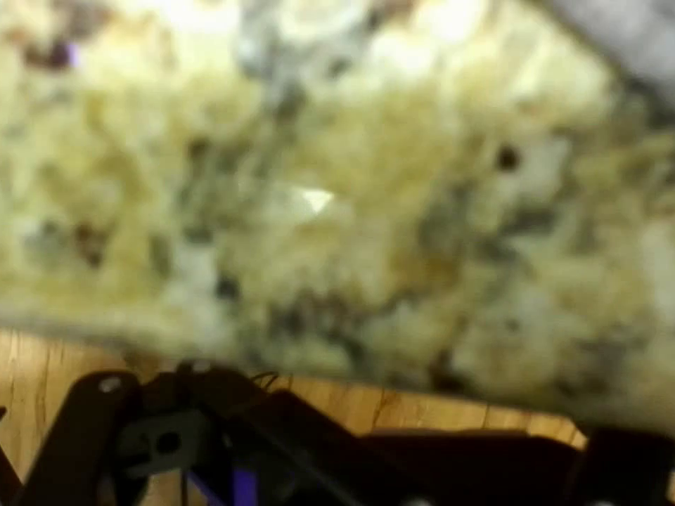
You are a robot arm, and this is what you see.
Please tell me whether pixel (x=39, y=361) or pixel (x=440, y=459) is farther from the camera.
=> Pixel (x=39, y=361).
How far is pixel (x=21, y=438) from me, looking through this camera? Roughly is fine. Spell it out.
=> Ninety-six centimetres.
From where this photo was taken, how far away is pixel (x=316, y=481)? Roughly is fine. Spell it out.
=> Eight centimetres.
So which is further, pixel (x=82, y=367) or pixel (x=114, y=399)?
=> Pixel (x=82, y=367).
